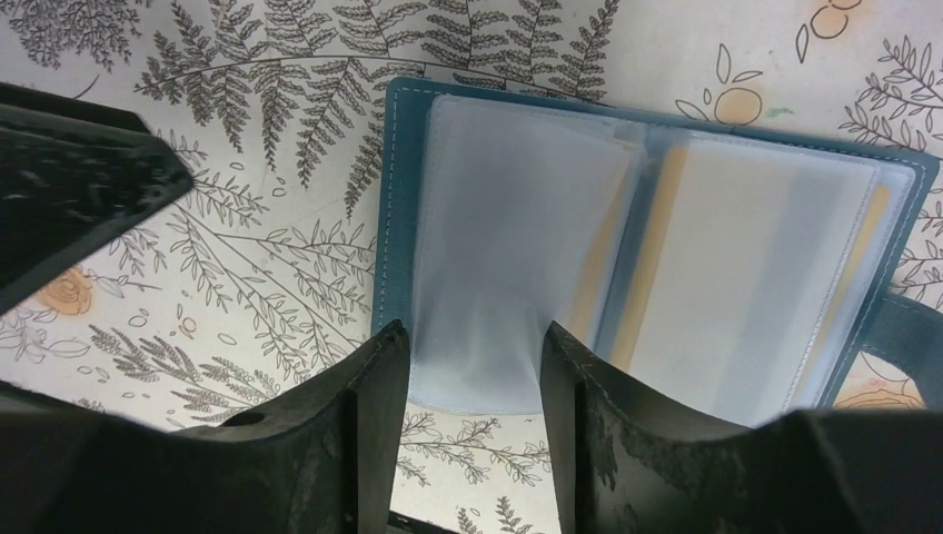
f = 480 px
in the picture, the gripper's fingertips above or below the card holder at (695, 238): Below.
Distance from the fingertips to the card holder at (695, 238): 7.2 cm.
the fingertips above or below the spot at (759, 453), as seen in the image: Above.
